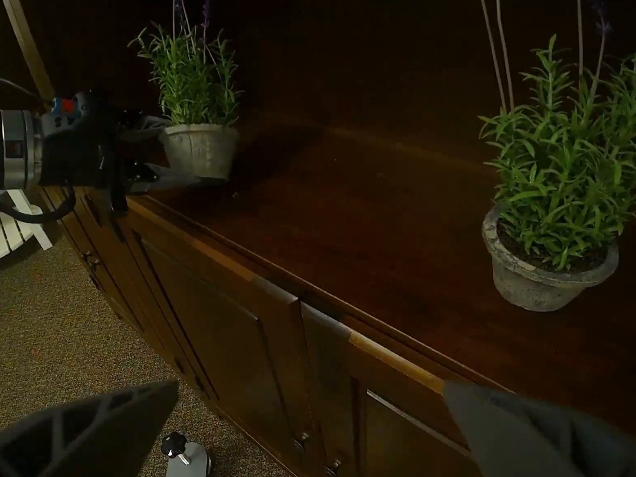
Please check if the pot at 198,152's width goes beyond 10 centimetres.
No.
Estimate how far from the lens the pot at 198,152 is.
44.5 centimetres.
